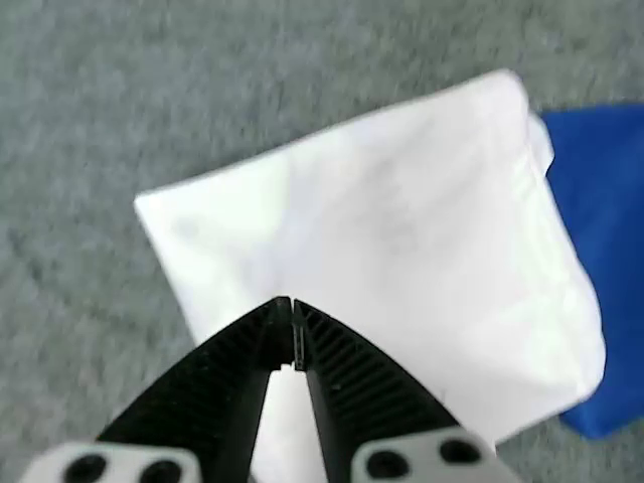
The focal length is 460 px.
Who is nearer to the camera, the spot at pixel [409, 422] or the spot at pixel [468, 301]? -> spot at pixel [409, 422]
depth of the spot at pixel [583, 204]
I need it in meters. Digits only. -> 0.225
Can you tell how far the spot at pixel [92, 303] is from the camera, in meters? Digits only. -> 0.195
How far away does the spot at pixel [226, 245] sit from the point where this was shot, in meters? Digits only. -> 0.203
